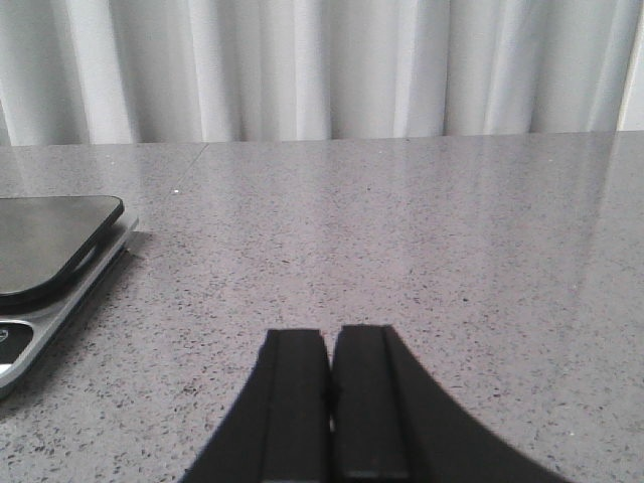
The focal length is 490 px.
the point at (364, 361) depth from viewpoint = 96 mm
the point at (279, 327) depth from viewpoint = 285 mm
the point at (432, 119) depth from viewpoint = 703 mm
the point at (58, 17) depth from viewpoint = 646 mm
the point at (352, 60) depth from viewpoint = 681 mm
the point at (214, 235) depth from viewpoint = 403 mm
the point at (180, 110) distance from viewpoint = 694 mm
